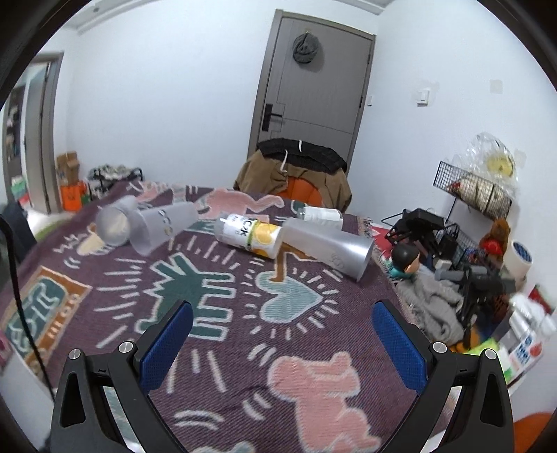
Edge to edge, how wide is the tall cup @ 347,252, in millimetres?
Around 69 mm, I'd say.
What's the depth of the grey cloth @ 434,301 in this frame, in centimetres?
The camera is 30.8 cm from the grey cloth @ 434,301.
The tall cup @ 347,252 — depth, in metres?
I'd say 0.372 m.
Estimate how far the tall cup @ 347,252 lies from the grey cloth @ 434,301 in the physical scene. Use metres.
Estimated: 0.195 m.
